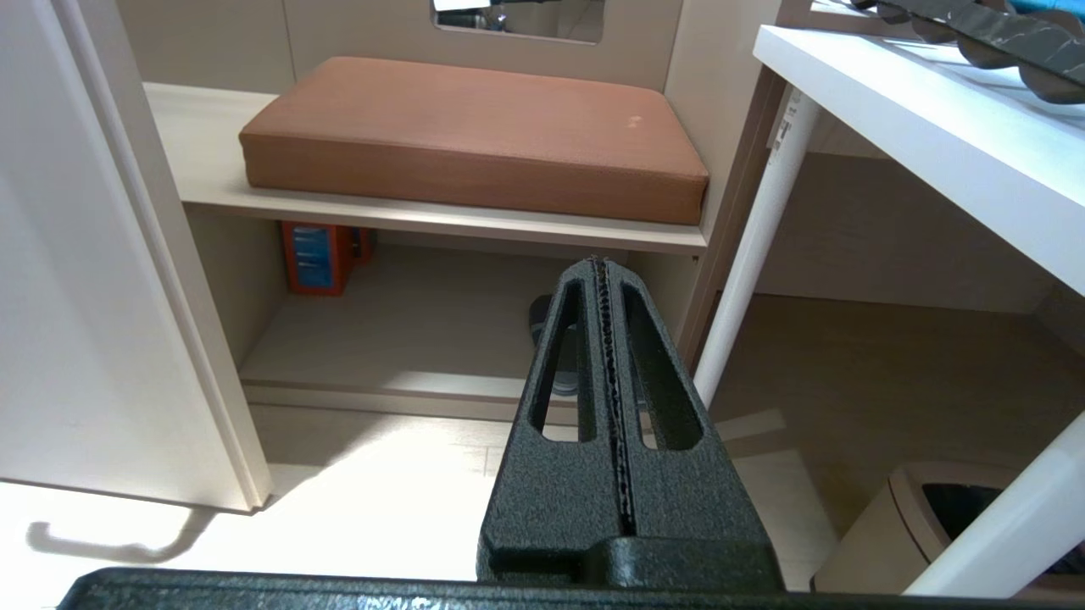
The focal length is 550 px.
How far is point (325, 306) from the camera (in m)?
1.16
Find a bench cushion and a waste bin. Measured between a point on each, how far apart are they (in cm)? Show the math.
Bench cushion: at (393, 130), depth ≈ 79.6 cm
Waste bin: at (936, 494), depth ≈ 67.8 cm
Offset across the image ≈ 87.0 cm
Depth offset = 79.6 - 67.8 = 11.8 cm
Distance = √(offset across the image² + depth offset²) = √(87.0² + 11.8²) = 87.8 cm
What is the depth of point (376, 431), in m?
1.00
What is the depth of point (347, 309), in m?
1.16
